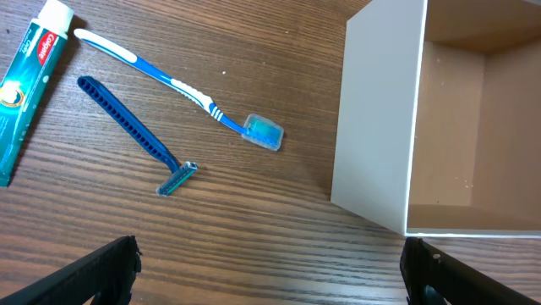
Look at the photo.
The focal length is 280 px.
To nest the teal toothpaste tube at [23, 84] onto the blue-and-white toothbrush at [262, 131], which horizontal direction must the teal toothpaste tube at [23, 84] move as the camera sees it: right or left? Right.
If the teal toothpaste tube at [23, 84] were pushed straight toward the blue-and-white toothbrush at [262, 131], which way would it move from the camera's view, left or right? Right.
